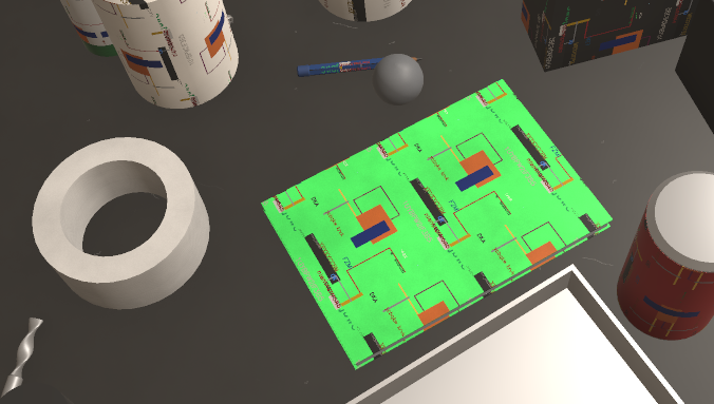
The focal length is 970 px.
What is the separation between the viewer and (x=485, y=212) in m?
0.694

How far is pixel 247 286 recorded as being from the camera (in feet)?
2.281

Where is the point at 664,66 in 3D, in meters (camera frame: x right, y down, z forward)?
(0.241, -0.106, 0.754)

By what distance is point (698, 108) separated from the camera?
2.399 ft

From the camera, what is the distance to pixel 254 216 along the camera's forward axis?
721mm

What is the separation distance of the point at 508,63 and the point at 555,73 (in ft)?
0.122

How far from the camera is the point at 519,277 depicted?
26.79 inches

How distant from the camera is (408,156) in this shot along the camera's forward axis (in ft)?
2.365

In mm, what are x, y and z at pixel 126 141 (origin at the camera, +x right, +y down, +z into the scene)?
(-167, -44, 704)

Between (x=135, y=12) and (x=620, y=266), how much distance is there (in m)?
0.379

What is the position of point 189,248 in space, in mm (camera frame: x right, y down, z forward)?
(-117, 33, 680)

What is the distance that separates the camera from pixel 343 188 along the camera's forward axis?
0.713m

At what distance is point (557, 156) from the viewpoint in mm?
711

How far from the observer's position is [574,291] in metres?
0.663
